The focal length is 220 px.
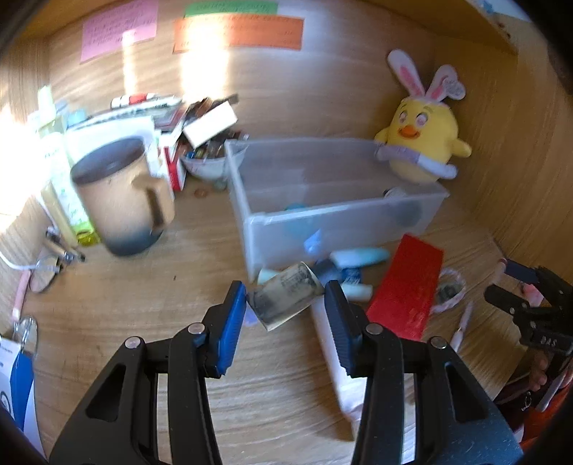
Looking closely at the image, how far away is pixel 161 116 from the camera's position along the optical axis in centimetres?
19.8

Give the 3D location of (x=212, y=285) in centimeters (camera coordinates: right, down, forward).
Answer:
(-7.1, 5.2, 20.1)

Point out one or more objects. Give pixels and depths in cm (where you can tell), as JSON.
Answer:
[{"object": "small clear smudged case", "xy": [288, 295]}, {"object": "wooden desk", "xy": [141, 286], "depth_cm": 18.9}, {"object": "translucent bin", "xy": [332, 199]}]

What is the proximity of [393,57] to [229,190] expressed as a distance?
407 millimetres

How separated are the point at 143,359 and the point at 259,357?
11.8cm

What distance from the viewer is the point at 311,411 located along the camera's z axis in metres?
0.124

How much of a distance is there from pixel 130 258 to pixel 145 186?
0.326 feet

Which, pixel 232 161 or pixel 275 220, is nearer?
pixel 275 220

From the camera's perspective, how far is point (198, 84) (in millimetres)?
280

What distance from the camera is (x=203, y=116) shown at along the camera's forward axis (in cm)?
26.0

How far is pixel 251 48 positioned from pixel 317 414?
1.503 feet

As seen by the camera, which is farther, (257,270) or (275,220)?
(257,270)

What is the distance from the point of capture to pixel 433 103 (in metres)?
0.293

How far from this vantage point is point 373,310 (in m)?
0.163

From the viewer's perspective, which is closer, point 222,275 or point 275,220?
point 275,220

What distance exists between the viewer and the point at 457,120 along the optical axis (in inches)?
12.43

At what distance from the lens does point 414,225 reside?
0.253 meters

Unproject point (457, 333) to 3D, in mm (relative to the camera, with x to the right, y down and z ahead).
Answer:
(175, 104, 159)
